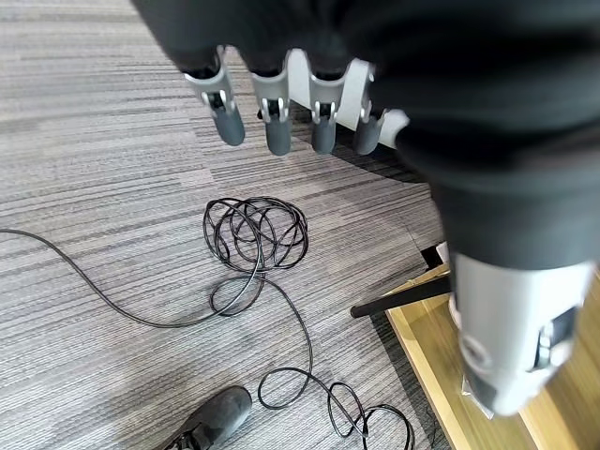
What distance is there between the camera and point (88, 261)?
529 mm

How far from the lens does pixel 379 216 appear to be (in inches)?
33.39

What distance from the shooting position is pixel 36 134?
1.879ft

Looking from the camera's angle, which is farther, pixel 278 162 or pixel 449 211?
pixel 278 162

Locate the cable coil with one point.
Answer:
[254, 235]

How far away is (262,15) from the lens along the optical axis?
67 millimetres

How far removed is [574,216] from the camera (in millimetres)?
59

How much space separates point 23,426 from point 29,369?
8.0 cm

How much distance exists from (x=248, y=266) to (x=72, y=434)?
38.9 centimetres

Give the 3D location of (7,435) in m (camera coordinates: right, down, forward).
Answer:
(-0.434, 0.284, 0.416)

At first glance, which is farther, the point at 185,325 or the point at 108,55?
the point at 108,55

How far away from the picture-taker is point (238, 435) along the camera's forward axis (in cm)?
52.7

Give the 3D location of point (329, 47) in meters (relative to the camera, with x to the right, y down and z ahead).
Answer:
(0.006, -0.049, 0.074)

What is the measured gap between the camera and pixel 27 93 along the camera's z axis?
595 millimetres

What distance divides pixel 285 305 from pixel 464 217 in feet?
1.964

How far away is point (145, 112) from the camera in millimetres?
679

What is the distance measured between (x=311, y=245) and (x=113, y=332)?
1.431 ft

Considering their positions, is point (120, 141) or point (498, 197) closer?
point (498, 197)
